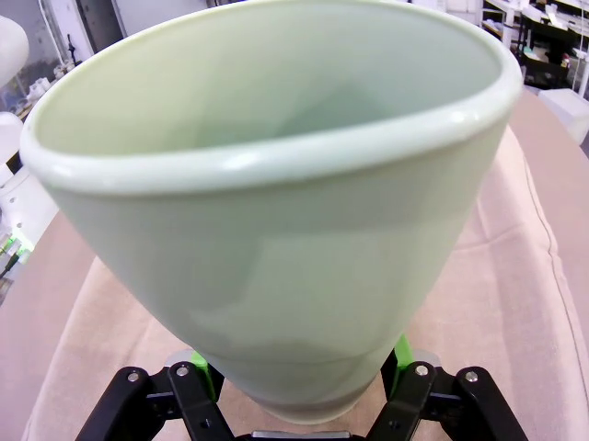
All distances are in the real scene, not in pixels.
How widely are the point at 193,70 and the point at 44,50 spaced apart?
3.405 meters

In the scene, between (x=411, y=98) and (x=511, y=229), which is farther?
(x=511, y=229)

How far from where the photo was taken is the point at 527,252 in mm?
178

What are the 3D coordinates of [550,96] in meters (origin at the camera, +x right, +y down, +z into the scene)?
(1.473, -0.768, 1.444)

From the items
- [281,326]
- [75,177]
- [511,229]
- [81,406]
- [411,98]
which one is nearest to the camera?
[75,177]

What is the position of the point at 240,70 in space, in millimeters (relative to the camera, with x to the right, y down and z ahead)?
(-21, -56, 109)

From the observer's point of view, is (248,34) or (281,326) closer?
(281,326)

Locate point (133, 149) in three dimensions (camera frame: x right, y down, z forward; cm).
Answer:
(-5.2, -2.5, 9.4)

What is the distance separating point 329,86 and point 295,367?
9.0 cm

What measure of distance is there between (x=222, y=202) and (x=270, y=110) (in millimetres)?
88

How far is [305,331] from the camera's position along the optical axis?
2.49 inches

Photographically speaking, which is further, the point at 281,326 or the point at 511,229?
the point at 511,229

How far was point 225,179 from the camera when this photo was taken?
0.038 meters

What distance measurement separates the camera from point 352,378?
94mm

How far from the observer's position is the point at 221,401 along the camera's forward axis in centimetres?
15.8

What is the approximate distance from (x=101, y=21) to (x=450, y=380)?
16.567 feet

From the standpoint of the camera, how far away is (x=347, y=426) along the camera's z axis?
0.138 m

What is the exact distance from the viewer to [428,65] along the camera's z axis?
82 millimetres

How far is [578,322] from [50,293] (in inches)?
15.41

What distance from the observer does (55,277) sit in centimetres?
23.7

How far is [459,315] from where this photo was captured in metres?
0.161

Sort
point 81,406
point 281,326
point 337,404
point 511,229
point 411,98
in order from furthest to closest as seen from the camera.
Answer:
point 511,229 → point 81,406 → point 337,404 → point 411,98 → point 281,326

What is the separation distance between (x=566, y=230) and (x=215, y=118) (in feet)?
0.815
